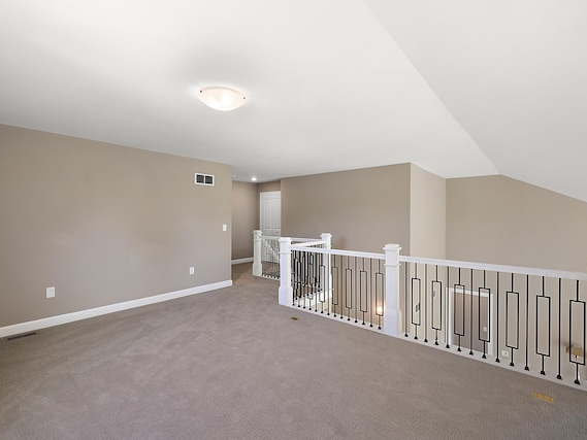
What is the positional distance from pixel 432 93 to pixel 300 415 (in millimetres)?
2893

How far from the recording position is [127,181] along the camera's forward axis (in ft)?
14.2

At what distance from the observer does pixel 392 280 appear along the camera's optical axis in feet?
11.5

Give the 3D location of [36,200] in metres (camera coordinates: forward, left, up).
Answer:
(3.50, 3.35, 0.26)

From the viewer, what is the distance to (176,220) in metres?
4.92

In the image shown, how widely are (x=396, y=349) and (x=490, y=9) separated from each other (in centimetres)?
294

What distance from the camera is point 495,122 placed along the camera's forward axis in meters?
2.78

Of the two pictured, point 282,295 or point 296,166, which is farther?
point 296,166

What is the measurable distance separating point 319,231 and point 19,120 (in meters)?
5.49

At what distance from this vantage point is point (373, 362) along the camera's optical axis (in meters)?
2.73

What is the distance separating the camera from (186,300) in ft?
15.5

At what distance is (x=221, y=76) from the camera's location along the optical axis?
2.22 metres

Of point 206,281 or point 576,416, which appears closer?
point 576,416

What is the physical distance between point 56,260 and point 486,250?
8.30m

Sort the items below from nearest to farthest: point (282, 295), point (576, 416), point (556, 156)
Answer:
point (576, 416) → point (556, 156) → point (282, 295)

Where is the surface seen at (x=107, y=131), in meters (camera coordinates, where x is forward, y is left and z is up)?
(3.59, 2.47, 1.18)

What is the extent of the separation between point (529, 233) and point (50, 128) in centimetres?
879

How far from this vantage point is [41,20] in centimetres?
159

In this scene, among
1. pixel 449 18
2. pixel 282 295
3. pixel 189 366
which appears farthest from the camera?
pixel 282 295

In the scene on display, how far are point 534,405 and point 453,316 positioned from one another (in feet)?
21.0

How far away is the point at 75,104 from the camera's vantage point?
109 inches

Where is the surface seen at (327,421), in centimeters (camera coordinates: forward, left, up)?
(193, -24, -142)

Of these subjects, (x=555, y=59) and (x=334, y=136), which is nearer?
(x=555, y=59)
